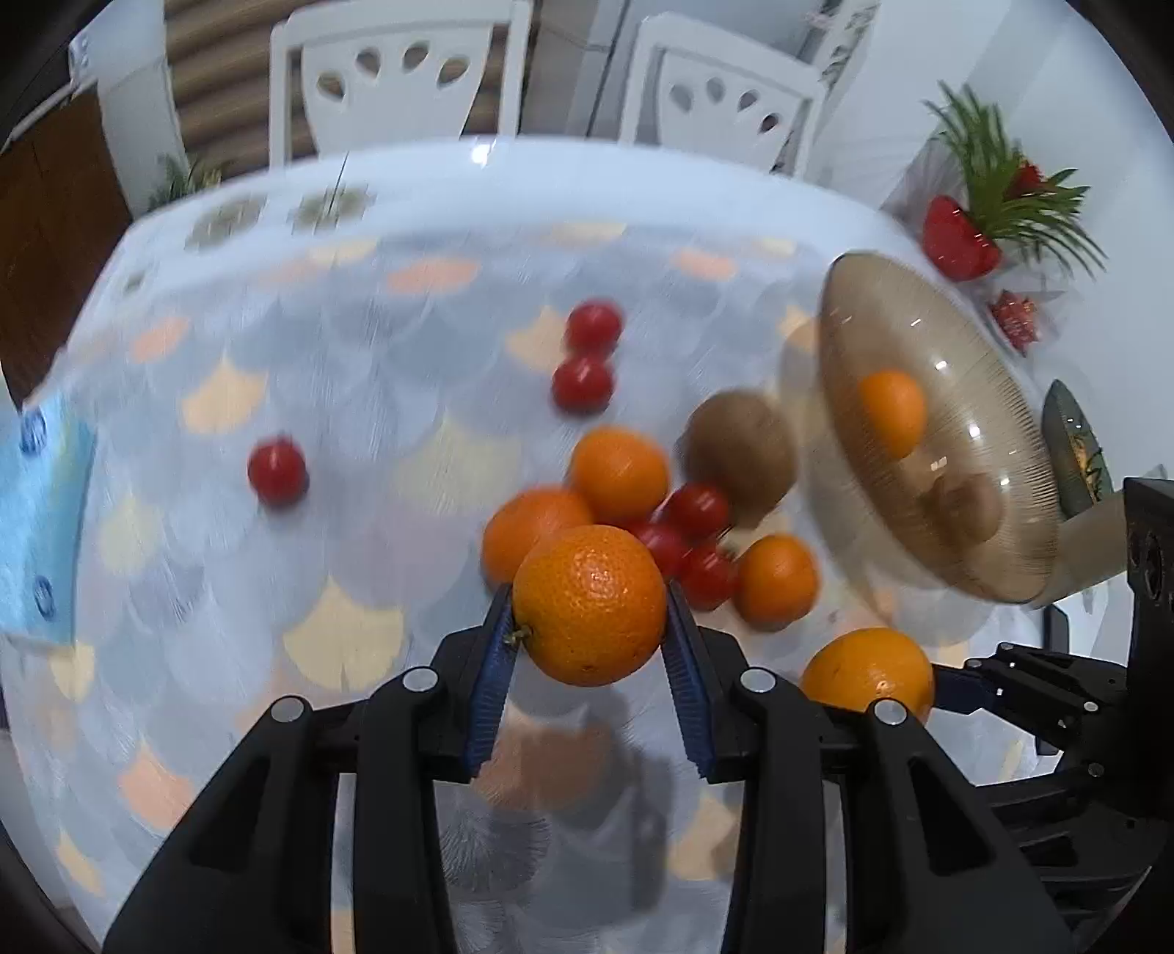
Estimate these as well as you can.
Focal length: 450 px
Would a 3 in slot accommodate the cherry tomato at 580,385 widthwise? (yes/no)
Yes.

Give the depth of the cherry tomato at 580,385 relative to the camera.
Depth: 21.2 cm.

